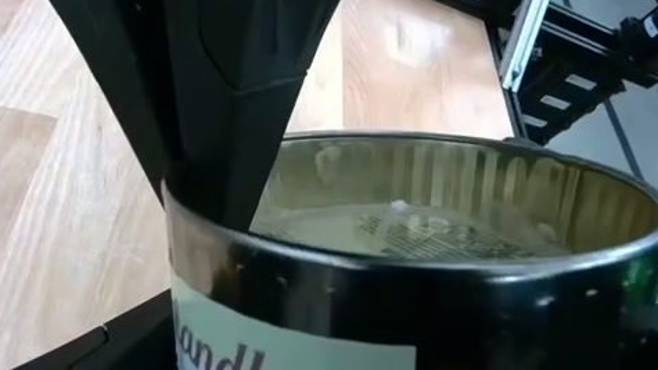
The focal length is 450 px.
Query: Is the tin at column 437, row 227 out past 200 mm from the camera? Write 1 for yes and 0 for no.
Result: 0
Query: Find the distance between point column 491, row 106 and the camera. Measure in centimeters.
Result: 45.5 cm
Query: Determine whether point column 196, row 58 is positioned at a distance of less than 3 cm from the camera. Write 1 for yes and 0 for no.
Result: 0
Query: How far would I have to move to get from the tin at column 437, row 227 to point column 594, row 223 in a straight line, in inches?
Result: 1.5 in
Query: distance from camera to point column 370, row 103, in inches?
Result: 15.2 in
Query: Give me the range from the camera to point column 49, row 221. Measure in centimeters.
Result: 23.7 cm
